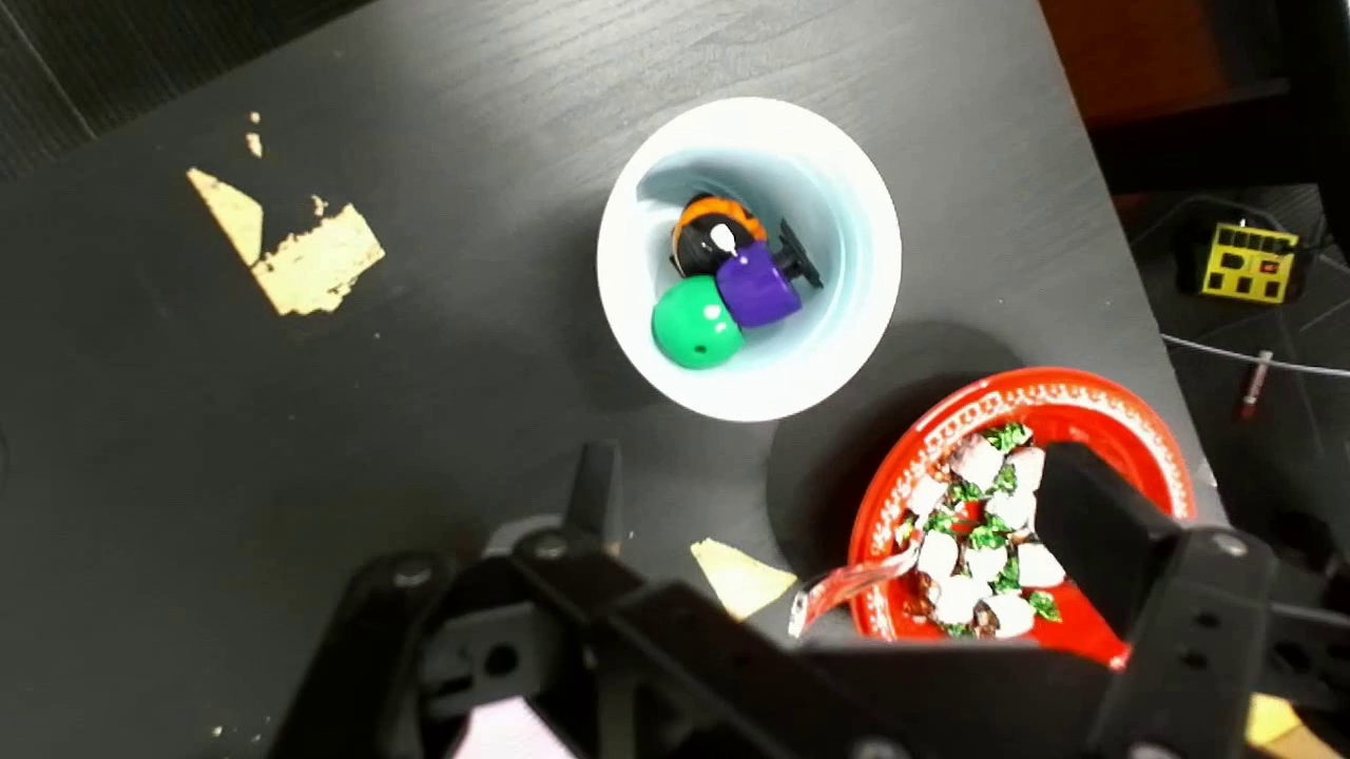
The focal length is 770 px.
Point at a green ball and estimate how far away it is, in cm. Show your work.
Pixel: (695, 320)
Edge pixels: (671, 287), (715, 367)
Size in the image = sqrt((715 - 671)^2 + (367 - 287)^2) = 91 px
Physical size: about 3.3 cm
Distance from the camera = focal length * physical size / size in the image = 770 * 3.3 / 91 = 27.9 cm
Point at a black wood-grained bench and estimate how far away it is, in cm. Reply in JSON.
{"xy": [507, 128], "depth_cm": 32.5}
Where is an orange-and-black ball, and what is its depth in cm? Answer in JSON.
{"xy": [706, 244], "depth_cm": 28.0}
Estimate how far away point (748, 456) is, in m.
0.374
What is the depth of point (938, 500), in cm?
38.0
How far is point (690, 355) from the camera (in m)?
0.278
